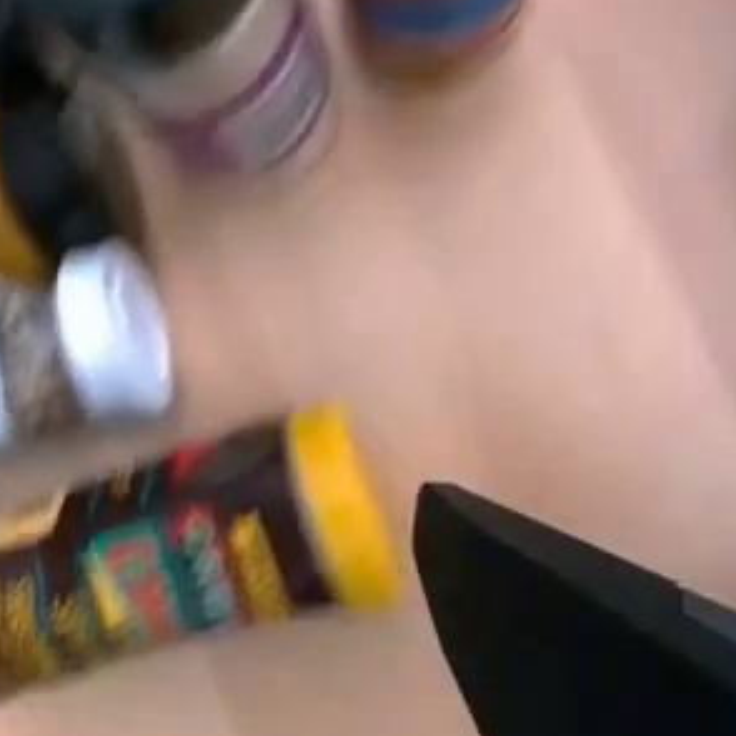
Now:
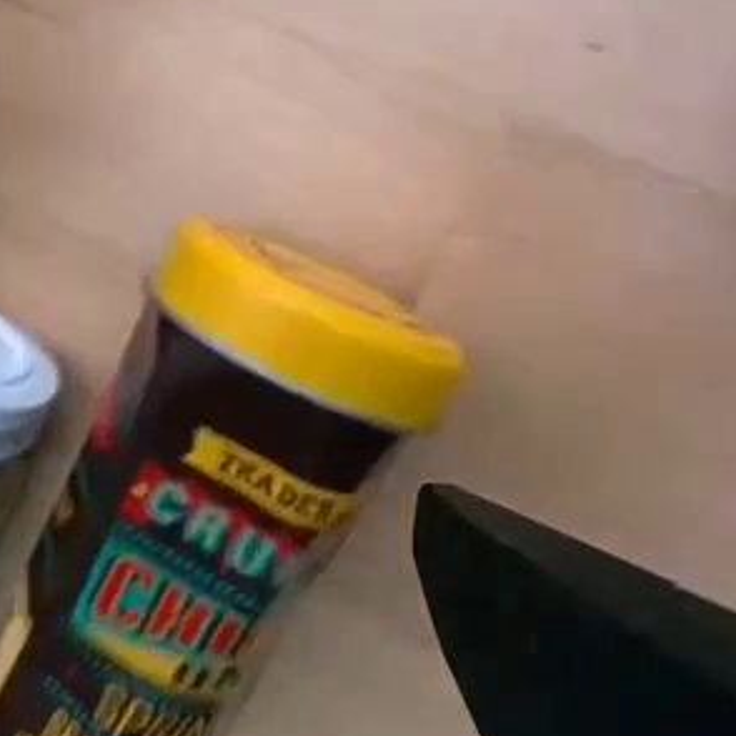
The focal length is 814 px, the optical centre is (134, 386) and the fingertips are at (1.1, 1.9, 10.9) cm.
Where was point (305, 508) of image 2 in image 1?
[265, 598]
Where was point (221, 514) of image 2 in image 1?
[219, 564]
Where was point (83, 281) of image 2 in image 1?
[232, 361]
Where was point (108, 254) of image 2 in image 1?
[260, 360]
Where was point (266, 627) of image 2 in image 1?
[184, 637]
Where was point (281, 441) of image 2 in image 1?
[286, 558]
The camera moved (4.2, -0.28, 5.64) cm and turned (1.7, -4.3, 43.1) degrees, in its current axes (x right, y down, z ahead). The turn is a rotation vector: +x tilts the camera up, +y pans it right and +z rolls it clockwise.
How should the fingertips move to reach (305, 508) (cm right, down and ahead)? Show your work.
In image 1: (265, 598)
Lens distortion: small
Without the rotation = (265, 598) rotated by (-1.7, 4.3, -43.1) degrees = (446, 453)
Parallax in x = 446 - 305 = 141 px
Pixels from centre = 446 - 134 = 312 px
Depth = (focal length × move right - pixels from centre × move ahead) / parallax = (814 × 4.2 - 312 × 5.64) / 141 = (3418.8 - 1759.68) / 141 = 1659.12 / 141 = 11.8 cm
Right of the camera = (x - centre x) × depth / focal length = (305 - 134) × 11.8 / 814 = 2.5 cm
Down from the camera = (y - centre y) × depth / focal length = (508 - 386) × 11.8 / 814 = 1.8 cm
From the fingertips = (right, down, depth) - fingertips = (2.5, 1.8, 11.8) - (1.1, 1.9, 10.9) = (1.4, -0.1, 0.9) cm
Would the fingertips close on that exact spot? maybe
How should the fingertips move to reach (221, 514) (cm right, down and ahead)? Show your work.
In image 1: (219, 564)
Lens distortion: small
Without the rotation = (219, 564) rotated by (-1.7, 4.3, -43.1) degrees = (387, 459)
Parallax in x = 387 - 221 = 166 px
Pixels from centre = 387 - 134 = 253 px
Depth = (focal length × move right - pixels from centre × move ahead) / parallax = (814 × 4.2 - 253 × 5.64) / 166 = (3418.8 - 1426.92) / 166 = 1991.88 / 166 = 12.0 cm
Right of the camera = (x - centre x) × depth / focal length = (221 - 134) × 12.0 / 814 = 1.3 cm
Down from the camera = (y - centre y) × depth / focal length = (514 - 386) × 12.0 / 814 = 1.9 cm
From the fingertips = (right, down, depth) - fingertips = (1.3, 1.9, 12.0) - (1.1, 1.9, 10.9) = (0.2, 0.0, 1.1) cm
Would the fingertips close on that exact spot? maybe
